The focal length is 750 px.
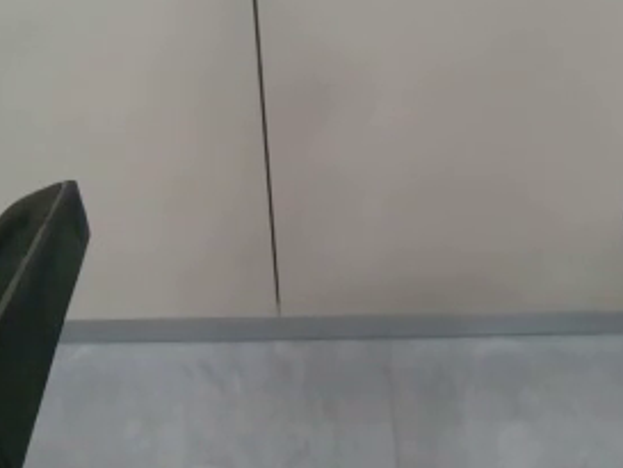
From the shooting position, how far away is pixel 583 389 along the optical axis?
82.8cm

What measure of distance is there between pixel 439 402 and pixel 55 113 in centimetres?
49.7

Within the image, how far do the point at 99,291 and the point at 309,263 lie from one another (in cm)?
20.9

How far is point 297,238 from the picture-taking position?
69.3cm

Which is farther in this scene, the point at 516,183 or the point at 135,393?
the point at 135,393

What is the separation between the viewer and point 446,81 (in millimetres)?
573

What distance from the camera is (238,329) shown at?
87.1 centimetres

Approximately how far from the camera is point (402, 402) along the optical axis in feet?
2.69

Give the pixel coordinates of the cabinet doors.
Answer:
[272,21]

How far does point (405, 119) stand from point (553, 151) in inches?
5.20

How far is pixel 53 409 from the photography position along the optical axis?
81.1 centimetres

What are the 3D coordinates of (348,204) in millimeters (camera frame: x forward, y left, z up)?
(663, -32, 27)

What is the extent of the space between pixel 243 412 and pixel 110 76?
407 mm

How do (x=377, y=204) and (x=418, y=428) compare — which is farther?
(x=418, y=428)

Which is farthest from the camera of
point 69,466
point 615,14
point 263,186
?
point 69,466

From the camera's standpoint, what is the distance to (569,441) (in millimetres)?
782

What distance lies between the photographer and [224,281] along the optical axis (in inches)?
28.84

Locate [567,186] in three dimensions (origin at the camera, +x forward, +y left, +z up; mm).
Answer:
(655, -222, 42)
